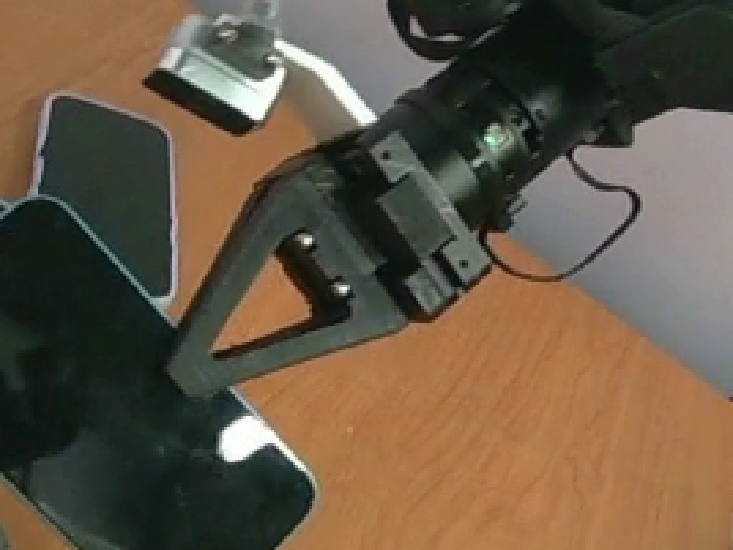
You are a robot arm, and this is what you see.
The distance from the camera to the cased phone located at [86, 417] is 365 millimeters.
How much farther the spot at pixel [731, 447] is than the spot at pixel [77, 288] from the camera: 394 millimeters.
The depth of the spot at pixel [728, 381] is 864 millimeters.
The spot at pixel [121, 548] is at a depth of 365 millimeters.
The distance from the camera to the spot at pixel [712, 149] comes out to 777 millimeters.
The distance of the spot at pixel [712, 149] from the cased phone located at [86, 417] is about 558 millimeters.
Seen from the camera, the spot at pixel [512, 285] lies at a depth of 763 millimeters.
